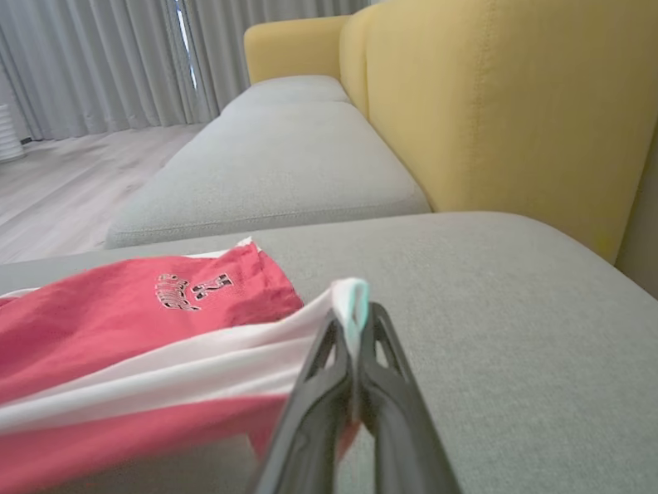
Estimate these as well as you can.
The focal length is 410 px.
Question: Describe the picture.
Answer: A gripper holds part of a red and white garment on a grey sofa with yellow cushioned sides, with grey curtains in the background.

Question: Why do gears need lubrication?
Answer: Lubrication reduces friction and wear between the gear teeth.

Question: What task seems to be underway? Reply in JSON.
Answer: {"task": "handling a garment on a sofa"}

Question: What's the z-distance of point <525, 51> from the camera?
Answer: roughly 0.541 metres

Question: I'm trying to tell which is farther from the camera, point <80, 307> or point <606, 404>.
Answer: point <80, 307>

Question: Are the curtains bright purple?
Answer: No, they're grey.

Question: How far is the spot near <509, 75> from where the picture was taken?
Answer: roughly 0.555 metres

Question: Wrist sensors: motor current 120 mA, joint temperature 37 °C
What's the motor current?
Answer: 120 mA.

